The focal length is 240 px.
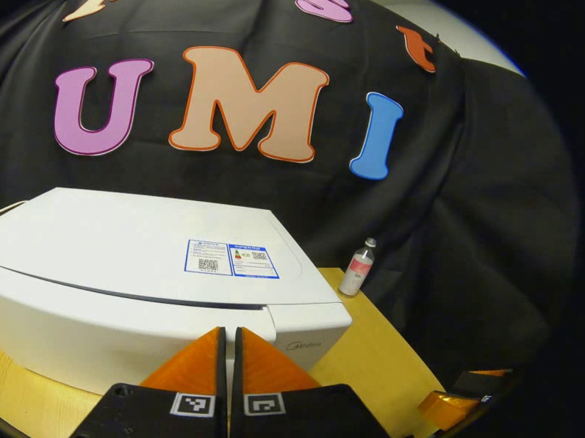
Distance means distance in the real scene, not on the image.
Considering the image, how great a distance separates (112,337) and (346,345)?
1.439 ft

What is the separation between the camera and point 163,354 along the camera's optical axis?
113mm

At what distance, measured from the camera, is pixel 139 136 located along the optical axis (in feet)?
1.407

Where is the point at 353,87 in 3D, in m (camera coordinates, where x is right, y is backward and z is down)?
(0.192, -0.527, -0.394)

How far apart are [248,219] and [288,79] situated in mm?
414

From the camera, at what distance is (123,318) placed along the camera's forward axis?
10.1cm

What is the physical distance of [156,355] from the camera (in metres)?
0.112

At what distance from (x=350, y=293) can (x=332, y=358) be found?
24.2 cm

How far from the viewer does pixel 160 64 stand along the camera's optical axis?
0.367m

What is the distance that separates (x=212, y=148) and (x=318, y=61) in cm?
38.4

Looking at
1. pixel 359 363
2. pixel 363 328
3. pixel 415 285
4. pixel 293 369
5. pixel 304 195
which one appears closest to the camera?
pixel 293 369

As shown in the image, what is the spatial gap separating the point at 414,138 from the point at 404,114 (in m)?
0.087

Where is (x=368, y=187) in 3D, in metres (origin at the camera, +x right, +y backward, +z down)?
(0.224, -0.654, -0.103)

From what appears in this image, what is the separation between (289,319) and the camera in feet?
0.498

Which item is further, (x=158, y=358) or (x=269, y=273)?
(x=269, y=273)

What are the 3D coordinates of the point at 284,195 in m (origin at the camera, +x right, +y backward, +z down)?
(-0.018, -0.589, -0.067)

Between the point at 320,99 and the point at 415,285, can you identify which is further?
the point at 415,285

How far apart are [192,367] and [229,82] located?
0.564m

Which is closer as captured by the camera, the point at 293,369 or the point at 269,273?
the point at 293,369

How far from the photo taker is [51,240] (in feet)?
0.422

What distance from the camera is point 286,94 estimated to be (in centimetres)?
48.6

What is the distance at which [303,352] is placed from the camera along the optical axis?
16.7 cm

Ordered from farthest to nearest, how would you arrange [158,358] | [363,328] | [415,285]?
[415,285], [363,328], [158,358]
